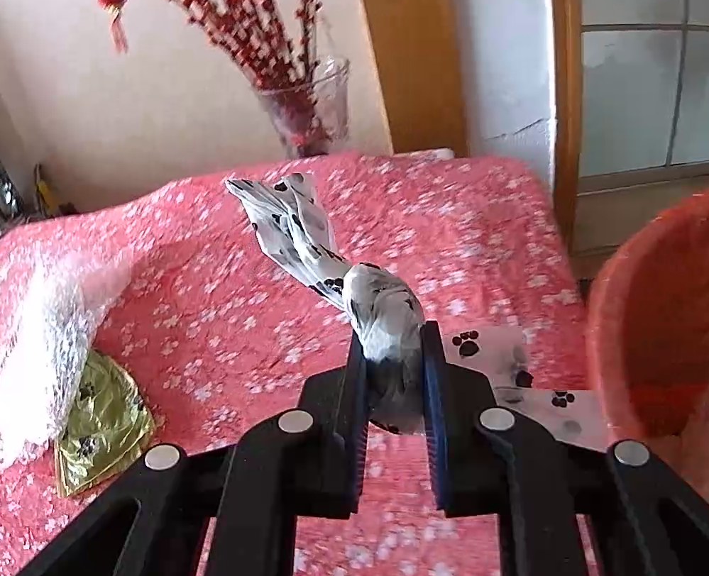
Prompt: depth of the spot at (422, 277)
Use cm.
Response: approximately 26.3 cm

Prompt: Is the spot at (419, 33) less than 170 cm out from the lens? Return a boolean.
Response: true

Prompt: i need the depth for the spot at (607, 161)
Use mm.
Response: approximately 1187 mm

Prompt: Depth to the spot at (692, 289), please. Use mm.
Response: approximately 255 mm

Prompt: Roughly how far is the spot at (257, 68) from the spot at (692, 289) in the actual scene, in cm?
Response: approximately 53.0 cm

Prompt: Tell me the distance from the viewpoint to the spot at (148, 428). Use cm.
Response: approximately 22.7 cm

